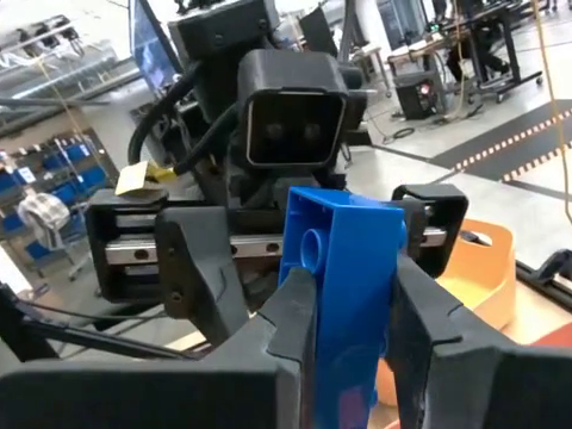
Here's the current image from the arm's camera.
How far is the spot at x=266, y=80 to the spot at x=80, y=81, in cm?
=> 536.3 cm
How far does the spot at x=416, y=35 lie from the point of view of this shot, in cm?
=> 519.7 cm
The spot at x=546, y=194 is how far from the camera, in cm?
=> 234.1 cm
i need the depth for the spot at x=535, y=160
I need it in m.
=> 2.806 m
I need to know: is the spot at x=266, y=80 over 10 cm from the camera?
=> yes
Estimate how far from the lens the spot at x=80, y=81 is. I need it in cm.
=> 467.2 cm
